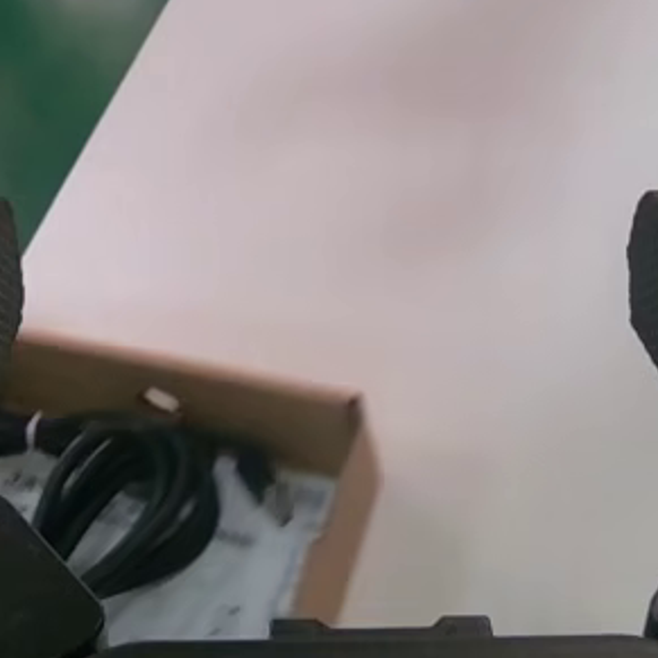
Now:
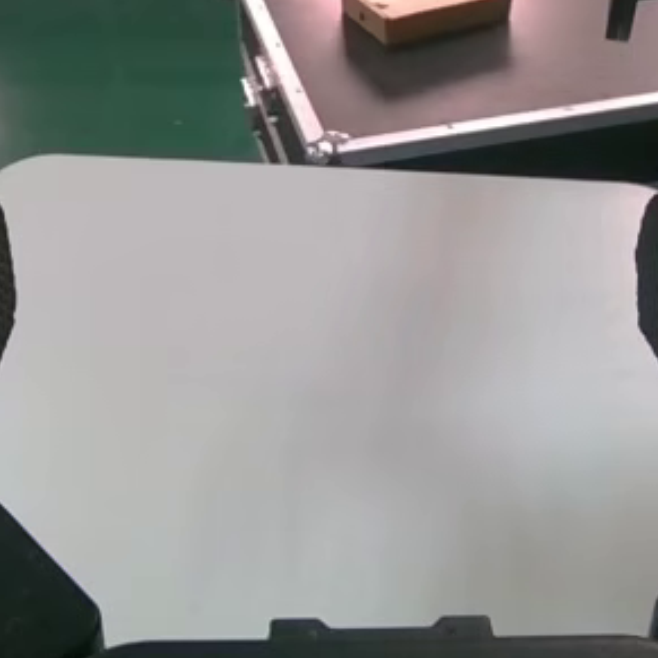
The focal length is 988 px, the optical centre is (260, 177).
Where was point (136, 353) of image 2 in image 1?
[458, 104]
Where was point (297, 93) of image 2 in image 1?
out of view
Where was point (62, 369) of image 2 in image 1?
[363, 131]
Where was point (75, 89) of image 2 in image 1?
out of view
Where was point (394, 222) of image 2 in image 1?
out of view
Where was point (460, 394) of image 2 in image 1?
out of view
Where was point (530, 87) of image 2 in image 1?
out of view
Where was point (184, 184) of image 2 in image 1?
out of view
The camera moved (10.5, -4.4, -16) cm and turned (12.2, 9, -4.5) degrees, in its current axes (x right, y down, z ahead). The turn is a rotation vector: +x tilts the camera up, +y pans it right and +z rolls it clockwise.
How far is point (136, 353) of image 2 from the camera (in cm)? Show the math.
In image 1: (458, 104)
Lens distortion: small
With the camera's turn undone = (458, 104) rotated by (-12.2, -9, 4.5) degrees = (298, 325)
Disparity in x = 298 − 136 = 162 px
Pixels from centre = 298 − 260 = 38 px
Depth = (focal length × move right − pixels from centre × move ahead) ÷ disparity = (988 × 10.5 − 38 × (-16)) ÷ 162 = (10374 − (-608)) ÷ 162 = 10982 ÷ 162 = 67.8 cm
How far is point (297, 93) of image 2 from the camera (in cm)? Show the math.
In image 1: out of view, so can't triangulate
Depth by eye ≈ 155.6 cm
